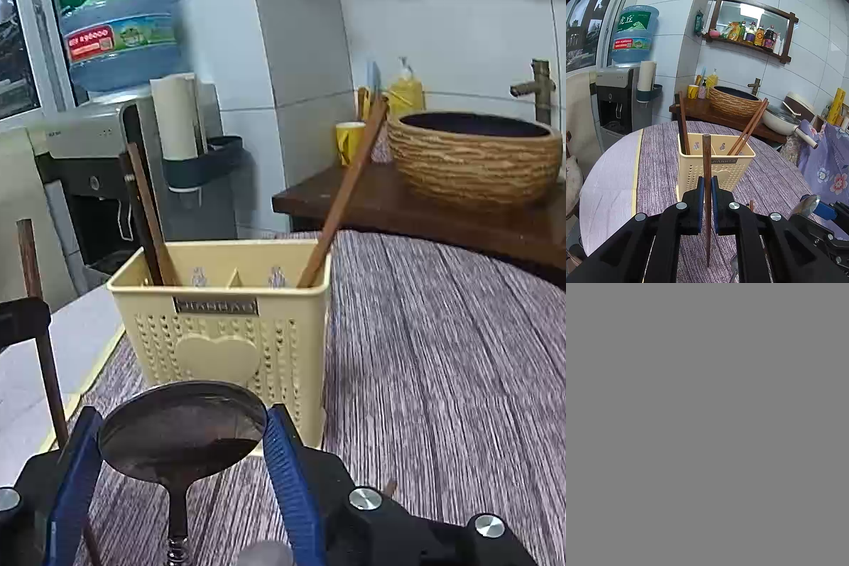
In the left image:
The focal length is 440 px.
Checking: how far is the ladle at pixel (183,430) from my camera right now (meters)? It's about 0.112 m away.
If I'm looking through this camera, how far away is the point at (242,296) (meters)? That's 0.253 m.
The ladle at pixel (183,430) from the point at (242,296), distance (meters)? That's roughly 0.145 m.
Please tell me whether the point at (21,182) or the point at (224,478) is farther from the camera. The point at (21,182), by depth.
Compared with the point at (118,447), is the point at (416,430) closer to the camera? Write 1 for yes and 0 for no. 0
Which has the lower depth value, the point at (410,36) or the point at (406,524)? The nearer one is the point at (406,524).
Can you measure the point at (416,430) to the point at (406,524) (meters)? About 0.291 m.
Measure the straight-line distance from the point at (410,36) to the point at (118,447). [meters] Roughly 1.197 m.
